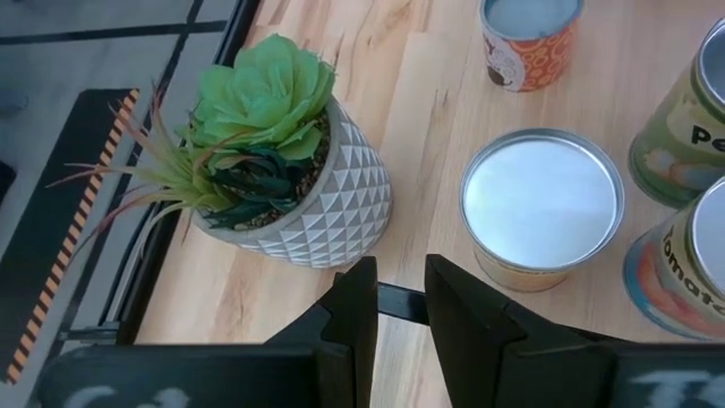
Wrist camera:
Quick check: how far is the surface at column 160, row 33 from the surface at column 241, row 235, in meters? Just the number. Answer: 2.360
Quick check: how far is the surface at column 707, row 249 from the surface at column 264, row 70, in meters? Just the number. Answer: 0.249
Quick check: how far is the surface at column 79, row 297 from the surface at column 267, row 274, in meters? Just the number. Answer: 1.798
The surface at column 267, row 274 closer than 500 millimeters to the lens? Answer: Yes.
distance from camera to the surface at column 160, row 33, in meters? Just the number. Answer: 2.071
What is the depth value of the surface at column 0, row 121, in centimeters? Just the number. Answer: 234.1
